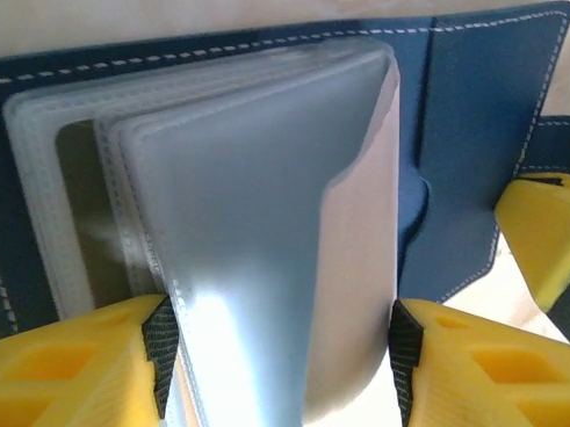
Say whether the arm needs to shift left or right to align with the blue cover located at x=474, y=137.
Right.

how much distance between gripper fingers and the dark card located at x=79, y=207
Approx. 4.6 centimetres.

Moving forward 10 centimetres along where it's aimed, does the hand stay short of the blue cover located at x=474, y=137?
No.

